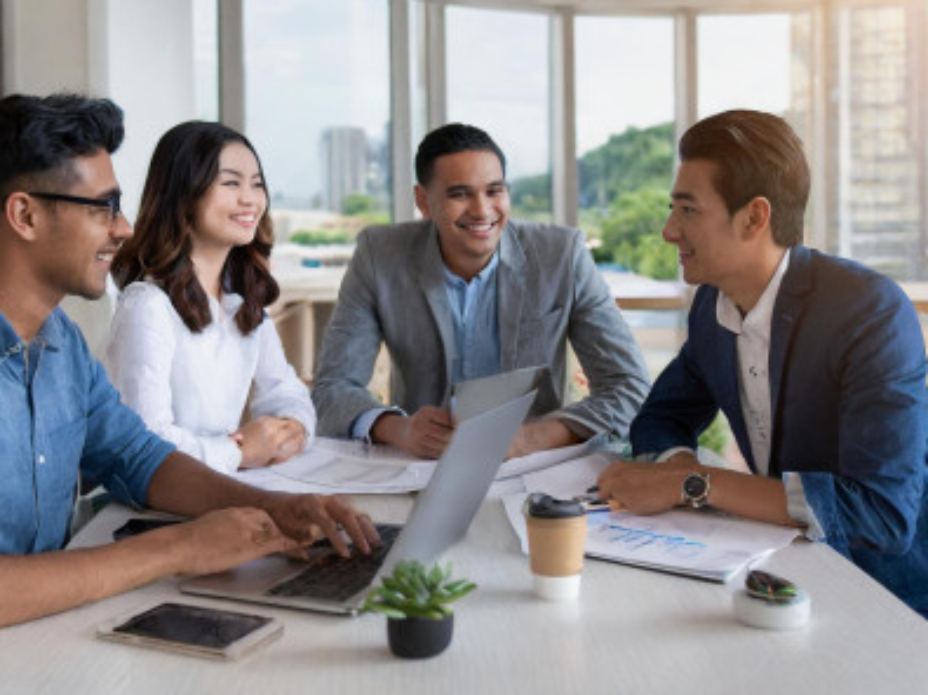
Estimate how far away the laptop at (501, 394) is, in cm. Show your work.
Edges: (450, 406), (542, 369)
Actual size ≈ 14.8 cm
Size in pixels = sqrt((542 - 450)^2 + (406 - 369)^2) = 99 px
Focal length ≈ 1120 px
Depth = focal length * actual size / size in pixels = 1120 * 14.8 / 99 = 167.4 cm
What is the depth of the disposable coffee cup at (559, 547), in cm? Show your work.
Edges: (554, 497), (554, 601)
Actual size ≈ 13.4 cm
Size in pixels = 601 - 497 = 104 px
Depth = focal length * actual size / size in pixels = 1120 * 13.4 / 104 = 144.3 cm
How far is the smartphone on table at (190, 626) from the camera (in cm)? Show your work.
Edges: (98, 636), (282, 624)
Actual size ≈ 21.5 cm
Size in pixels = sqrt((282 - 98)^2 + (636 - 624)^2) = 184 px
Depth = focal length * actual size / size in pixels = 1120 * 21.5 / 184 = 130.9 cm
